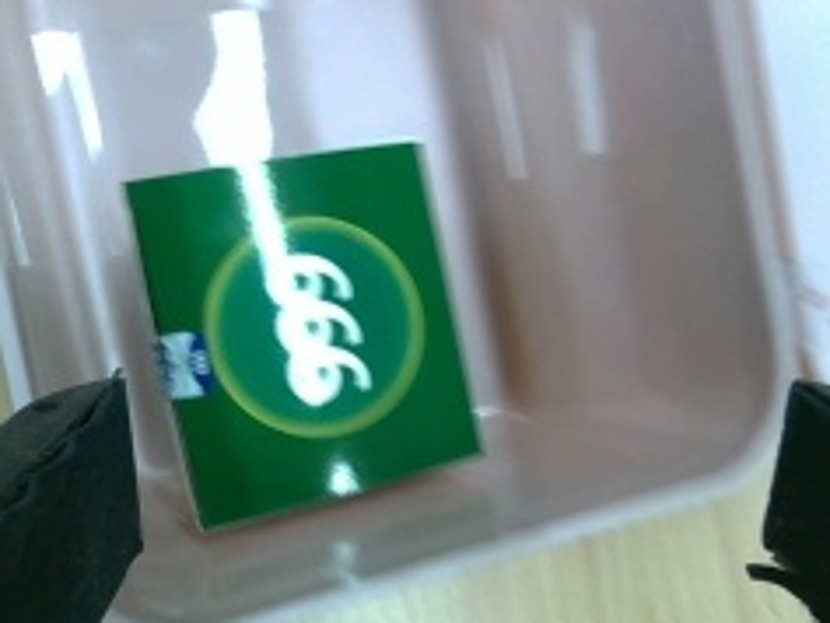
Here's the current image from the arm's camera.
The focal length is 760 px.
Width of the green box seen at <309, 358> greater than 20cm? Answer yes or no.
no
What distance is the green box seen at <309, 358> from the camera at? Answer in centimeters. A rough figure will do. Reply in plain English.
The green box seen at <309, 358> is at a depth of 19cm.
